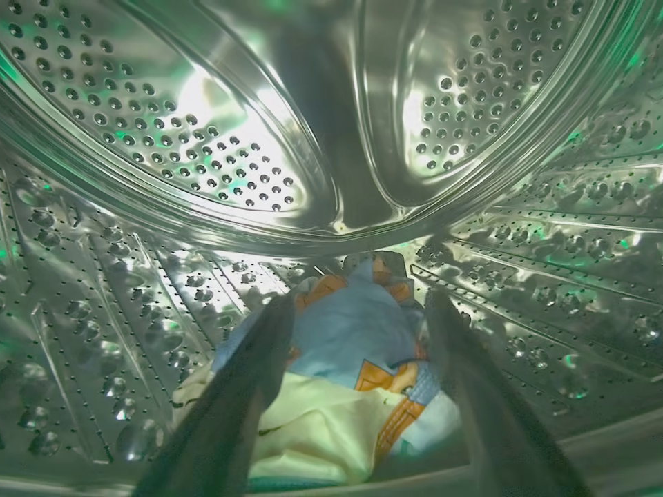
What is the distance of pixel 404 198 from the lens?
1.049ft

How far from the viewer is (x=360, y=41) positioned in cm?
23.1

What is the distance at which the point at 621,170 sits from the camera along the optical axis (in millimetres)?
199

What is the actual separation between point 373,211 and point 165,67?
0.677 ft

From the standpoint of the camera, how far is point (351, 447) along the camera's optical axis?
0.503 feet

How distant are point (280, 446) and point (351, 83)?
23.9cm

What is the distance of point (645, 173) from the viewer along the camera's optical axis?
0.185 m

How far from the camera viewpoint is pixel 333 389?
0.550 ft

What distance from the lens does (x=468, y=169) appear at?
294 millimetres

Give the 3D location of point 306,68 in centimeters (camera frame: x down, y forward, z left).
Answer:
(-13.2, 24.7, 1.8)

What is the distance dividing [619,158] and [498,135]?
0.091 metres

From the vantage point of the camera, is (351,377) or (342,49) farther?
(342,49)

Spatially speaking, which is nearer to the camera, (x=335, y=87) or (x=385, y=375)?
(x=385, y=375)

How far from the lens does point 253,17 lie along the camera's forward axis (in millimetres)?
227

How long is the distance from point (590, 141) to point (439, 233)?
0.144 meters

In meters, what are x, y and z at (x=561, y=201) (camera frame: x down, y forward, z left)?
(-0.035, 0.235, -0.172)

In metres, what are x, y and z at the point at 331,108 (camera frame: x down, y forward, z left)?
(-0.111, 0.267, 0.000)

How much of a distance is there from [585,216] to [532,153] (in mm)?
73

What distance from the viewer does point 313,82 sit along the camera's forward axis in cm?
25.4

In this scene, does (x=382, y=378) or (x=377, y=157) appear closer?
(x=382, y=378)

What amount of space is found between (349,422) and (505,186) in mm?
233
